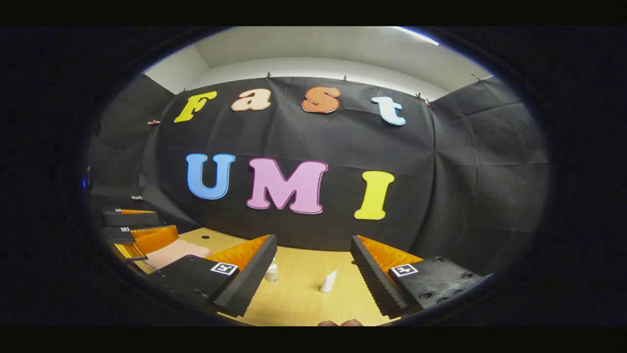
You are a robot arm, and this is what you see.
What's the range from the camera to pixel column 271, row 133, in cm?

63.0 cm

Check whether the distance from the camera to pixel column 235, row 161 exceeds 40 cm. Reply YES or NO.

YES

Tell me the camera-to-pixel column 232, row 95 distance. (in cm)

57.2 cm

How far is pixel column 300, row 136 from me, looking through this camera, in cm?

63.6 cm

